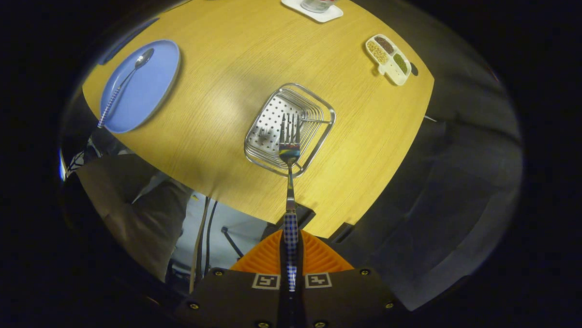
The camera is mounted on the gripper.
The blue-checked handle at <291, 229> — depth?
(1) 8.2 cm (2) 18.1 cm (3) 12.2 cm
(3)
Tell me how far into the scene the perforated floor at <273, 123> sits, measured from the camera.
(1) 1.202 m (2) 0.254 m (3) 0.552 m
(2)
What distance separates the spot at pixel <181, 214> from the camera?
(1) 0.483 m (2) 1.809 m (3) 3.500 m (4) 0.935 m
(1)
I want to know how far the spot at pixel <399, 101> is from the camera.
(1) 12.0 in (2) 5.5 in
(1)
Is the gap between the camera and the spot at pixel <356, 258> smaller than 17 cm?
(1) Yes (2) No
(2)
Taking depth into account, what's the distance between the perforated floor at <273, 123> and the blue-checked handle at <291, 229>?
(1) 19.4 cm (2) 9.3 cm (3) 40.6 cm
(1)
